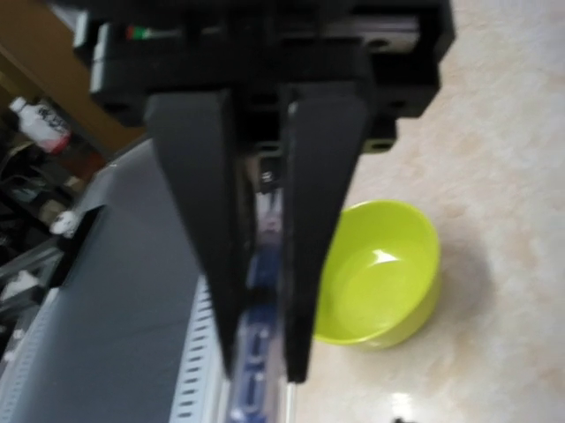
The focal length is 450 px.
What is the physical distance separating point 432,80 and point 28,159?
351.8cm

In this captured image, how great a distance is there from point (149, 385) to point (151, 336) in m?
0.062

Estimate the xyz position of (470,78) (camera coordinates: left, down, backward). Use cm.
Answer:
(-19.4, -13.4, -42.4)

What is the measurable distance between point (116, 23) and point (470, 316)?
0.271 meters

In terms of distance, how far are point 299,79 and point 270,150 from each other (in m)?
0.054

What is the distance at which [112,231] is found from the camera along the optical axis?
27.40 inches

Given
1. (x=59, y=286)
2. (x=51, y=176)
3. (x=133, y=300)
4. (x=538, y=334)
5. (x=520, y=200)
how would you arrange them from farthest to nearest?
1. (x=51, y=176)
2. (x=59, y=286)
3. (x=133, y=300)
4. (x=520, y=200)
5. (x=538, y=334)

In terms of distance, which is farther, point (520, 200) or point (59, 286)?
point (59, 286)

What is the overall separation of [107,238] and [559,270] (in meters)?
0.624

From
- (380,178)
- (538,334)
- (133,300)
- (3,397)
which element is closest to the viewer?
(538,334)

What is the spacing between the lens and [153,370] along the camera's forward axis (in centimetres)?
43.1

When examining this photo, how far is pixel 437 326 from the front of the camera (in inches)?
11.52

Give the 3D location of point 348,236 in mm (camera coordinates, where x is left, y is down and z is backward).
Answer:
(-54, 19, -347)

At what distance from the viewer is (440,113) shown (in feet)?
1.379

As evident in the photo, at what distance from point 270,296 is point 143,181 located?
672 millimetres

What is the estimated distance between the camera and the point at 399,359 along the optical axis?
0.294 meters

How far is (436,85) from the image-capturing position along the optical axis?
4.58 inches

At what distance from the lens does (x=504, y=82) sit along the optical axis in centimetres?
39.3

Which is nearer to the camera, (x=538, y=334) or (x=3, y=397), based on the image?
(x=538, y=334)

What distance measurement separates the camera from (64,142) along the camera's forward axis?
878 millimetres

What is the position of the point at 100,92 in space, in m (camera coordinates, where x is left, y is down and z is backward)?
(0.044, -0.029, -0.104)

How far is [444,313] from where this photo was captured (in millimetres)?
295

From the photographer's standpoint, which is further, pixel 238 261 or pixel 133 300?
pixel 133 300
